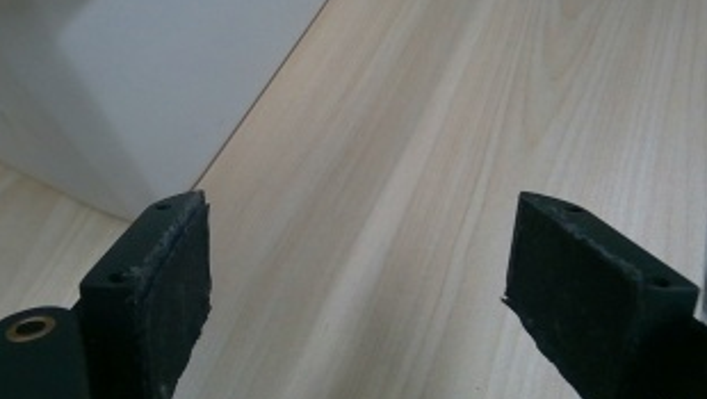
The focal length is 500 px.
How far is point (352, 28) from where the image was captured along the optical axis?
243 millimetres

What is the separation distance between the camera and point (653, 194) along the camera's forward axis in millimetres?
202

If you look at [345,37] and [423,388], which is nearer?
[423,388]

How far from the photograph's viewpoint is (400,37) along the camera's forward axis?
24.1 centimetres

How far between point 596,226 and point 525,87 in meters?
0.154

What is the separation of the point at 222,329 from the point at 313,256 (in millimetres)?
42

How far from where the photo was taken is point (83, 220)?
0.616 ft

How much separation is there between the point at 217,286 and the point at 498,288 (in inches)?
3.98

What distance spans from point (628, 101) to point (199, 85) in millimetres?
183

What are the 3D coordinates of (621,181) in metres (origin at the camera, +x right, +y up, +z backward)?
(0.106, 0.007, -0.205)

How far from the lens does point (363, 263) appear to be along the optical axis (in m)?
0.185

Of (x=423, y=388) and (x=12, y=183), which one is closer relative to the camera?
(x=423, y=388)

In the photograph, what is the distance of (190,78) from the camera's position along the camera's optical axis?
155mm

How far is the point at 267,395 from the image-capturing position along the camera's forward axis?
16.1cm

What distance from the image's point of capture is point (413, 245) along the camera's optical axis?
0.189 meters

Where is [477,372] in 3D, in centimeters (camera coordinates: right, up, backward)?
(4.1, -5.7, -16.8)

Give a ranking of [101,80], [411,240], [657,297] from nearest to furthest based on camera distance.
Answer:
[657,297] < [101,80] < [411,240]

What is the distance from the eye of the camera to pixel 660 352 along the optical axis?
7.3 centimetres

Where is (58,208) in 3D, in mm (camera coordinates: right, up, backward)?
(-119, -4, -190)

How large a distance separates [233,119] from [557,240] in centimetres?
14.2

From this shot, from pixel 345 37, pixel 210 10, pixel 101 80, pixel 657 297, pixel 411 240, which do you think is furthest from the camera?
pixel 345 37

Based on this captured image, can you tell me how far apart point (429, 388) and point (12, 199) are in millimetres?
177

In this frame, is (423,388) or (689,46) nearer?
(423,388)
